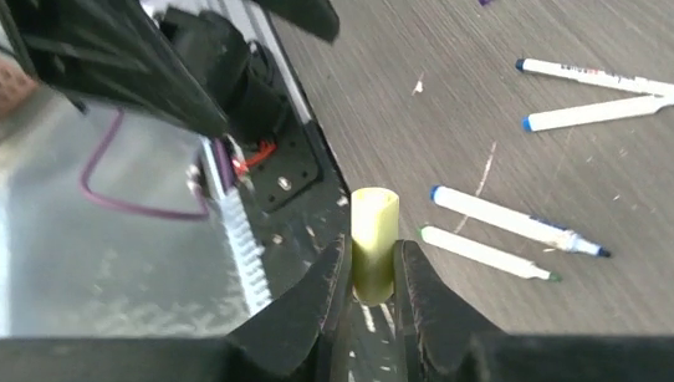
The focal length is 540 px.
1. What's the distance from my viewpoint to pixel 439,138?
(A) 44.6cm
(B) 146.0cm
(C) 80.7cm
(A)
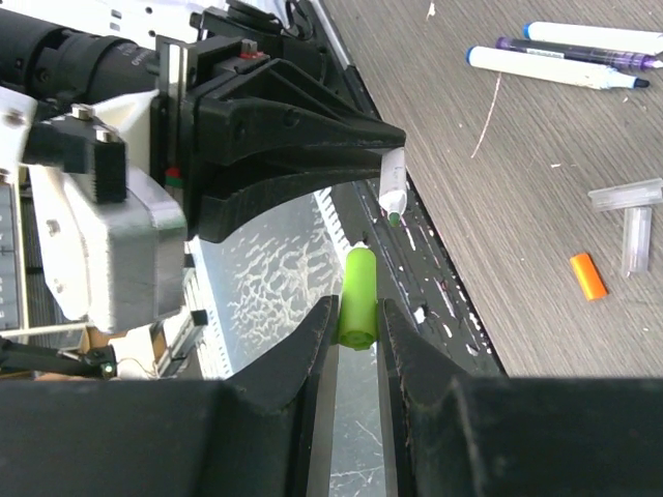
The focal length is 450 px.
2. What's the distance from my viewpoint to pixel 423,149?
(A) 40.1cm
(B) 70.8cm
(A)
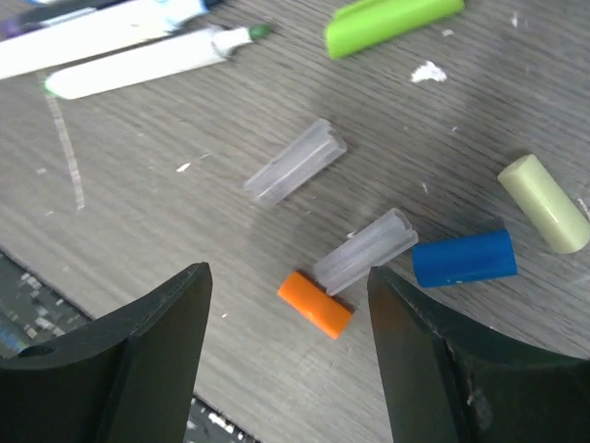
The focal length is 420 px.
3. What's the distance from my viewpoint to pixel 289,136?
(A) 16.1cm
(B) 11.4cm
(A)
